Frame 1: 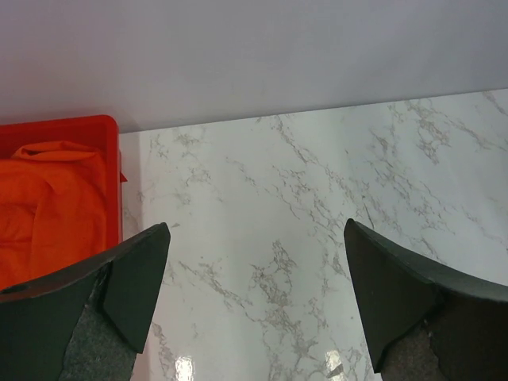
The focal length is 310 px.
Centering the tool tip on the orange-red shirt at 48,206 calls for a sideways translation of 28 centimeters to the left.
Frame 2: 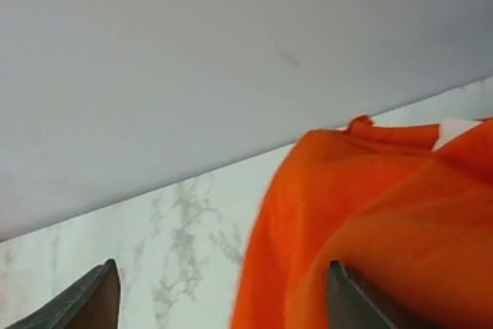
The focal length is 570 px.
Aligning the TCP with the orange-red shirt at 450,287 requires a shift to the right.
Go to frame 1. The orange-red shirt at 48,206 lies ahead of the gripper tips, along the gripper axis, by 17 centimeters.
